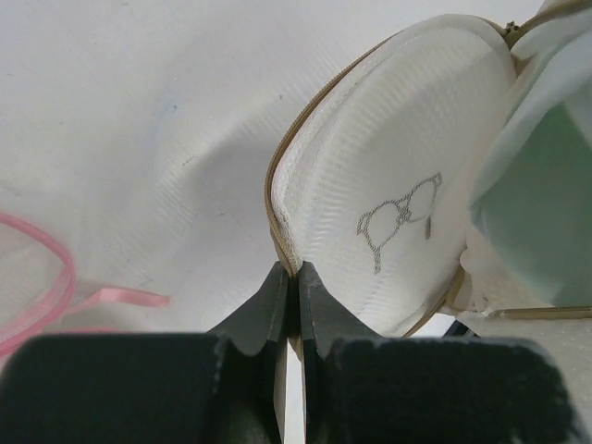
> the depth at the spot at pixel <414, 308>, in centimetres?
Around 20.8 centimetres.
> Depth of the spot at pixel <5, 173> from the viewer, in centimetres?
Approximately 21.1 centimetres.
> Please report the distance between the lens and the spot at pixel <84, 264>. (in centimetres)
About 22.8 centimetres from the camera.
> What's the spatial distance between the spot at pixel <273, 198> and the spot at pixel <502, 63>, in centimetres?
13.2 centimetres or so.
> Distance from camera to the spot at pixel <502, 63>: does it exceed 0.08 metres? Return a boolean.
True
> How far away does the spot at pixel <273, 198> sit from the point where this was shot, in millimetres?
Estimated at 134 millimetres.
